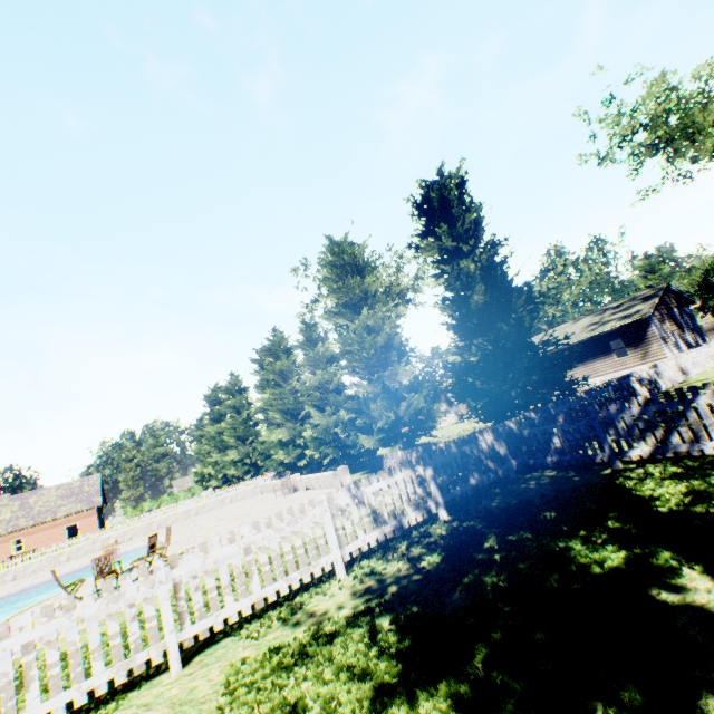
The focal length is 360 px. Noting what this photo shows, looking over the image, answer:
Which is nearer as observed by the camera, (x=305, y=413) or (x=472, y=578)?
(x=472, y=578)

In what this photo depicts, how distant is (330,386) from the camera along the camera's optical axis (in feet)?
75.2

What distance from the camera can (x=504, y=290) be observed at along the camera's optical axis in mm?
13391

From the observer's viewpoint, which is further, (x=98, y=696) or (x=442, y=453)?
(x=442, y=453)

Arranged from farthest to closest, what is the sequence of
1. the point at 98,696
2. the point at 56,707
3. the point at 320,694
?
the point at 98,696, the point at 56,707, the point at 320,694

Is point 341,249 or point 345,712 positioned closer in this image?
point 345,712

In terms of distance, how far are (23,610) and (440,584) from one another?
14.7m

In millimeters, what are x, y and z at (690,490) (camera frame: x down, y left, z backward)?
(2033, -5079, -5445)

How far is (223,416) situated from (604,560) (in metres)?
45.0

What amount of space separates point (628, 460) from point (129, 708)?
9.76 metres

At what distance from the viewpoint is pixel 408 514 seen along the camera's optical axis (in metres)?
7.39

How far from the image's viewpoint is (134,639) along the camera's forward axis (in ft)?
15.6

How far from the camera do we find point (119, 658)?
4621 mm

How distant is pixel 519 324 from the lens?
14.3 m

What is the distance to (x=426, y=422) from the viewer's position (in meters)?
18.1

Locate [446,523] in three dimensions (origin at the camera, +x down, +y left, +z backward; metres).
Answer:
(3.39, -1.83, -7.26)

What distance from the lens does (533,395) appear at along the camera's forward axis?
12.8 m

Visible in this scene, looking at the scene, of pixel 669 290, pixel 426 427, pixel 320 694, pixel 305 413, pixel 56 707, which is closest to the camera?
pixel 320 694

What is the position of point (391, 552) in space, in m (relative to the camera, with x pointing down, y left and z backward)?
(3.74, -0.65, -6.82)

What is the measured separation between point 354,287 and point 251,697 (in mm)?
17730

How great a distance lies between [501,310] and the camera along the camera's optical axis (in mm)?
13984

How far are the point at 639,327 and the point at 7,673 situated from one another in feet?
112

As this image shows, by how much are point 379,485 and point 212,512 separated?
2293 cm
